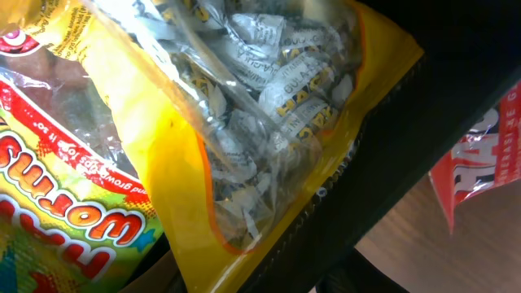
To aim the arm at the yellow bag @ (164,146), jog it twenty-four millimetres to the left and forty-three millimetres up.
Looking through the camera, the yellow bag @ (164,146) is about sixty-eight millimetres away.
